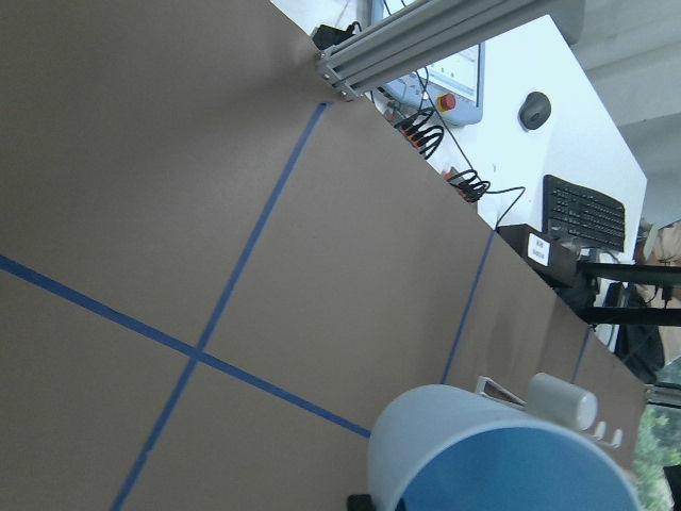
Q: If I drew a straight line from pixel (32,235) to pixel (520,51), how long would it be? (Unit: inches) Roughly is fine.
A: 43 in.
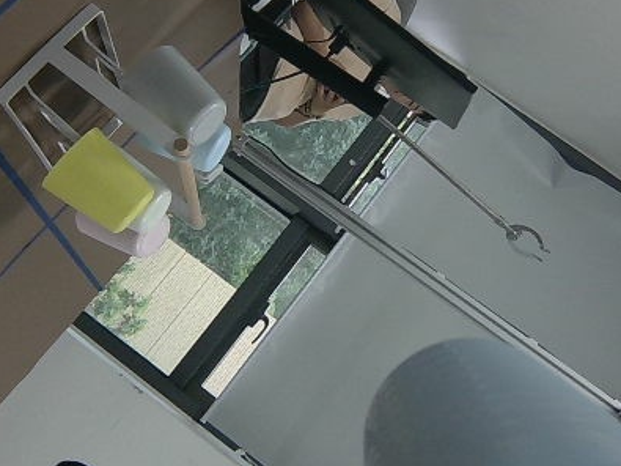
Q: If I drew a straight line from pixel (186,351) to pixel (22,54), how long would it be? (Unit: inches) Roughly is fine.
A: 84 in.
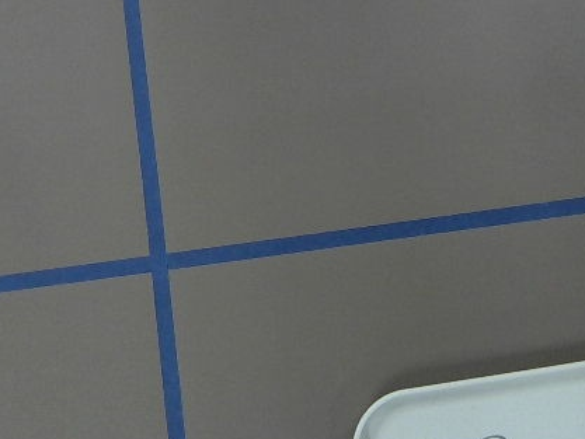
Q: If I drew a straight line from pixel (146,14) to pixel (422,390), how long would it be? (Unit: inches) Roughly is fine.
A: 11 in.
